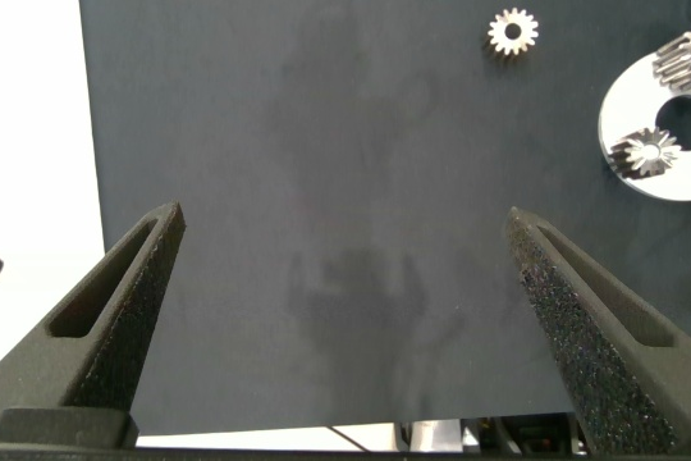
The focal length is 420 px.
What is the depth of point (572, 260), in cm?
10.1
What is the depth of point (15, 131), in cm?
45.9
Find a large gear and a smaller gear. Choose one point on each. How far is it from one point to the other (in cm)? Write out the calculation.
Large gear: at (686, 64), depth ≈ 35.2 cm
Smaller gear: at (512, 32), depth ≈ 37.8 cm
Offset in the image plane ≈ 14.1 cm
Depth offset = 37.8 - 35.2 = 2.6 cm
Straight-line distance = √(offset in the image plane² + depth offset²) = √(14.1² + 2.6²) = 14.3 cm
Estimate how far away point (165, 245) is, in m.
0.109
